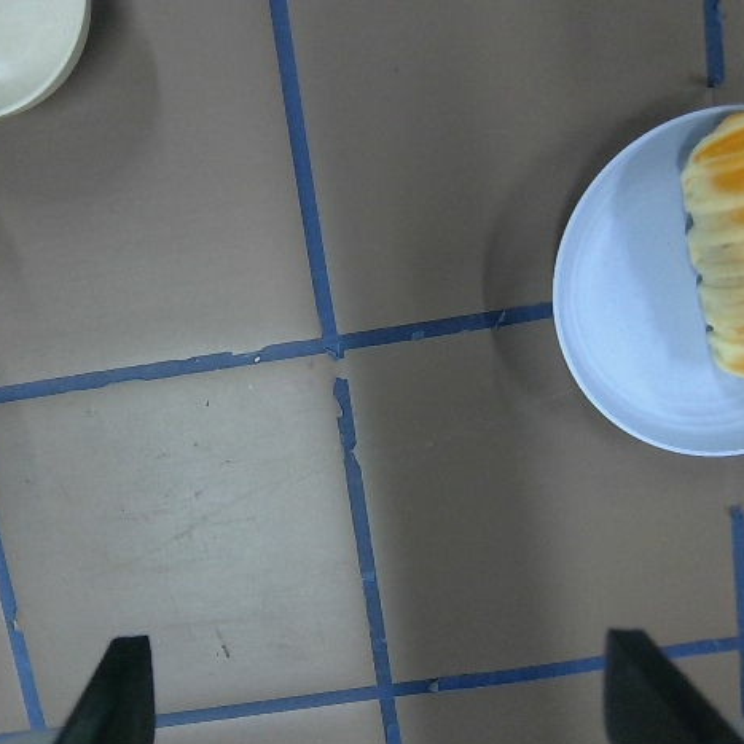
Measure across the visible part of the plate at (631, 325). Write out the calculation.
Actual size ~ 19.0 cm
Opposite edges: (641, 138), (709, 454)
Size in pixels = sqrt((709 - 641)**2 + (454 - 138)**2) = 323 px
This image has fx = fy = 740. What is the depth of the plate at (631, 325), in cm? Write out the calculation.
Distance from the camera = focal length * actual size / size in pixels = 740 * 19.0 / 323 = 43.5 cm
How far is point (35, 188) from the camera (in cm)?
44.6
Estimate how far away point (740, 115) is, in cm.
39.3
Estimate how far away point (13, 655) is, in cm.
50.3
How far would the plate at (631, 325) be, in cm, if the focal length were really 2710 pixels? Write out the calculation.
Distance from the camera = focal length * actual size / size in pixels = 2710 * 19.0 / 323 = 159.4 cm
